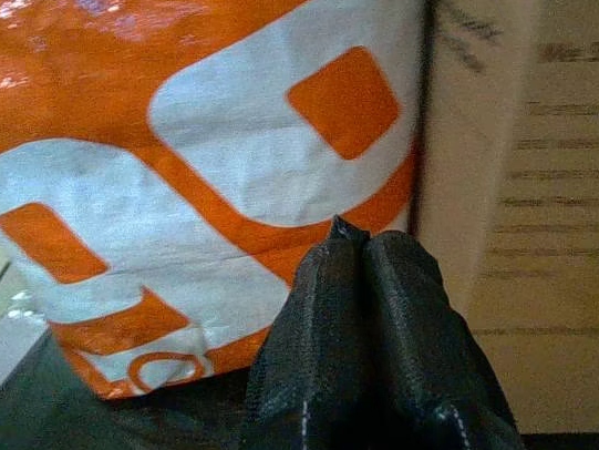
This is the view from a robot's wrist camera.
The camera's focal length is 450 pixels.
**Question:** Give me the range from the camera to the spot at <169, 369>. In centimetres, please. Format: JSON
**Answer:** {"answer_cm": 34.6}

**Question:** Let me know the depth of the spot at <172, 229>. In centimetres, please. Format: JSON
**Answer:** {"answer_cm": 26.8}

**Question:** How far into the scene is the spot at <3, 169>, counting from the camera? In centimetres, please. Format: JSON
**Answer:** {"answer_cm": 25.1}

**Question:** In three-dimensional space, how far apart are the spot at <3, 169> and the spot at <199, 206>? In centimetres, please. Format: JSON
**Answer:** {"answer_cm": 10.7}

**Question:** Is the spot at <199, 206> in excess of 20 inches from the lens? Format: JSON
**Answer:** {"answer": false}

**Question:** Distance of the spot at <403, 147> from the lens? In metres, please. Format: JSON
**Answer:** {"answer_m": 0.278}

